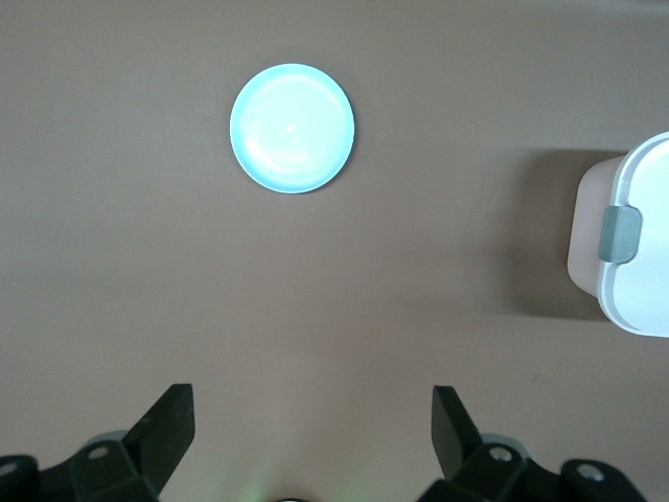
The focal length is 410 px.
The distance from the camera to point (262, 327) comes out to 26.1 in.
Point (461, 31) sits 22.7 in from the camera.
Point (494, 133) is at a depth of 23.5 in.
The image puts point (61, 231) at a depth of 25.9 in.
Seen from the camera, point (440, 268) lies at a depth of 24.9 in.
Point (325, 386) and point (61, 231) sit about 19.8 in from each other.
